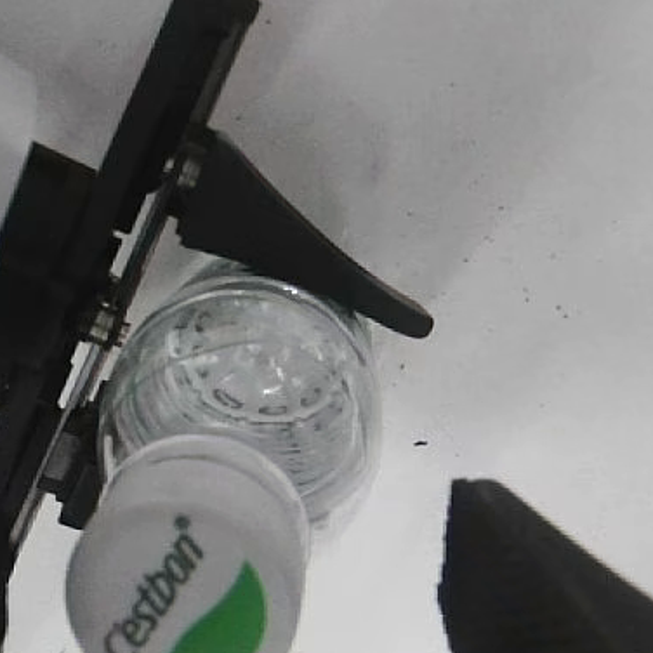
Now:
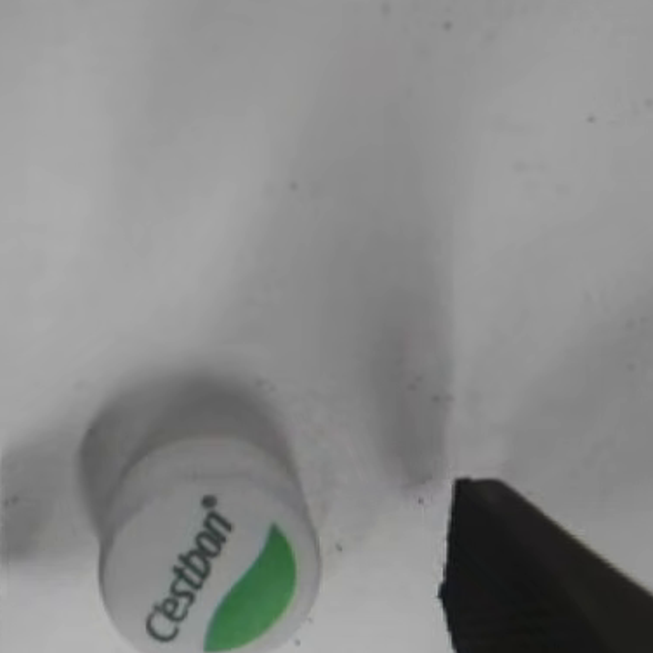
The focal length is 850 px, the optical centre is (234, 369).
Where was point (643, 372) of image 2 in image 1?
out of view
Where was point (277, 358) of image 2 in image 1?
out of view
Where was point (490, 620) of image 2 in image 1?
on the gripper
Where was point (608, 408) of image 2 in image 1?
out of view
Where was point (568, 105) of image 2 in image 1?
out of view
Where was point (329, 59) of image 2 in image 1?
out of view
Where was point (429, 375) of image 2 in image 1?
out of view
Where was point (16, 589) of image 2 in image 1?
out of view
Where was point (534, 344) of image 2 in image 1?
out of view
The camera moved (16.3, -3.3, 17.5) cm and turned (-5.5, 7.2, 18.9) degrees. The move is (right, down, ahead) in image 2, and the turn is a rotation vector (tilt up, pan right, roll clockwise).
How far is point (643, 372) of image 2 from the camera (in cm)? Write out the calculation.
Same point in image 1: out of view, so can't triangulate
Depth ≈ 12.0 cm
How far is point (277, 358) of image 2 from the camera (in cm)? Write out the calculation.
Same point in image 1: out of view, so can't triangulate
Depth ≈ 11.6 cm
